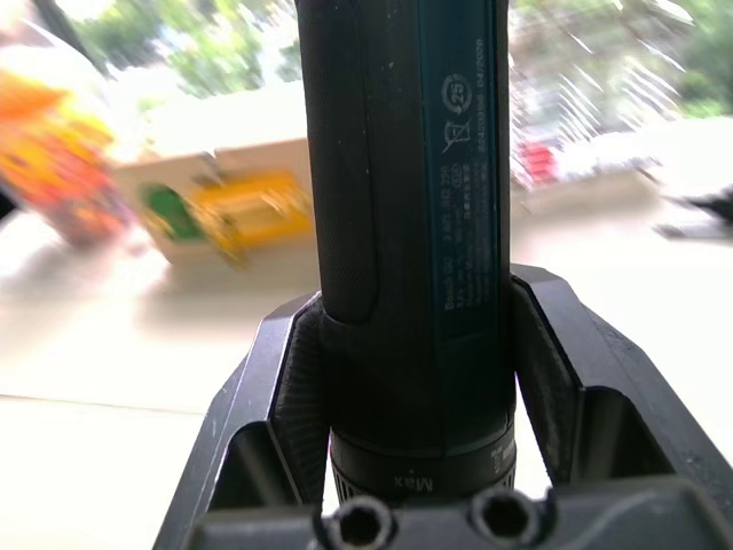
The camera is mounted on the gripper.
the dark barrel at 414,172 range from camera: 66 millimetres
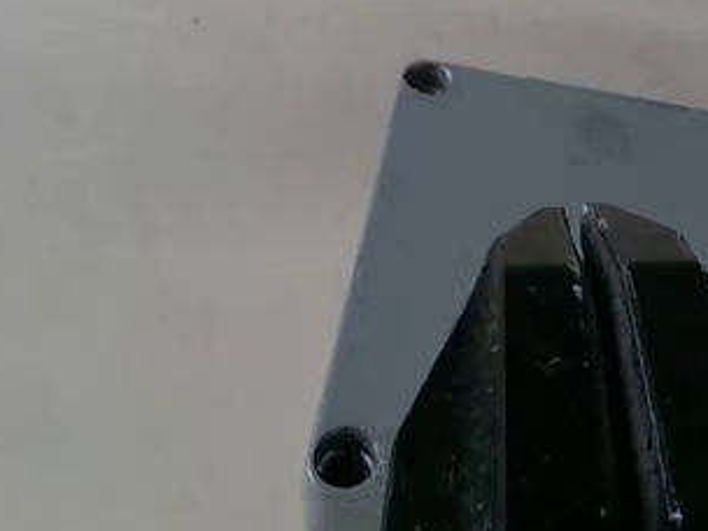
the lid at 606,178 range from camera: 141 millimetres
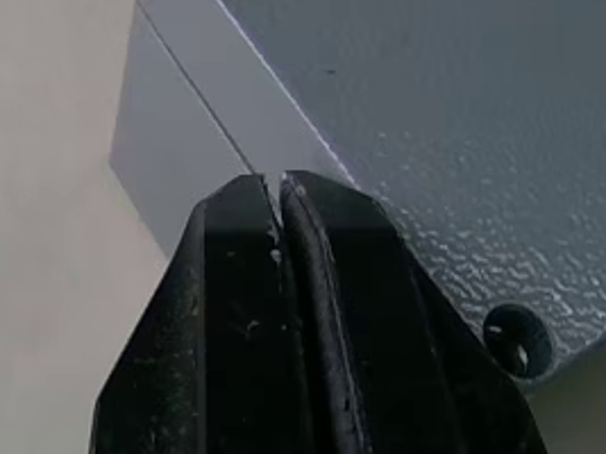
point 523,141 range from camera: 109 millimetres
